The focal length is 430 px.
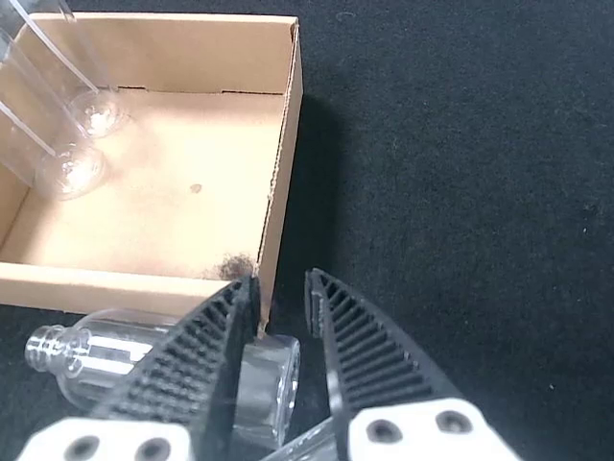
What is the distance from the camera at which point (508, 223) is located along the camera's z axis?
218 millimetres

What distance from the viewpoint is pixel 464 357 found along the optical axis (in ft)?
0.626

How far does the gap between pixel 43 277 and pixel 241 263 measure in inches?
3.30

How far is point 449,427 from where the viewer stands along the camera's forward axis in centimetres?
7.9

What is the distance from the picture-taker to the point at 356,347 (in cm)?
10.1

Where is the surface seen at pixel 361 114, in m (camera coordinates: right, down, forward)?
(0.035, -0.064, 0.256)

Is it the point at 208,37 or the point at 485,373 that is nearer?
the point at 485,373

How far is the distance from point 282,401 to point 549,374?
0.114m

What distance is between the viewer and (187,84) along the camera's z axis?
0.266 meters

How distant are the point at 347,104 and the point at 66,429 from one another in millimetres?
225

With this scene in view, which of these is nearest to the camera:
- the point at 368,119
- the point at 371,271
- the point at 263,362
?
the point at 263,362

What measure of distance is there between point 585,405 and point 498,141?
0.135 m

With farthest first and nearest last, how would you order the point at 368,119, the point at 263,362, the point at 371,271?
the point at 368,119 > the point at 371,271 > the point at 263,362

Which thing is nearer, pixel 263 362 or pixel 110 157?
pixel 263 362

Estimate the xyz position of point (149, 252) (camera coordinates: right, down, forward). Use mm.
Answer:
(-78, 14, 225)

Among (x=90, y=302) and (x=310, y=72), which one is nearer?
(x=90, y=302)

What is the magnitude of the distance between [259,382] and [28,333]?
0.126m

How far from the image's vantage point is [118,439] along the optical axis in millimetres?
74

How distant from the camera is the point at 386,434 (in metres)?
0.078

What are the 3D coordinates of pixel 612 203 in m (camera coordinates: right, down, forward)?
(0.155, -0.011, 0.218)

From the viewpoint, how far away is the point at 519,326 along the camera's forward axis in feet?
0.640

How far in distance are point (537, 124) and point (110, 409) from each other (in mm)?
248

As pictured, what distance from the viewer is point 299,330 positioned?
0.659ft
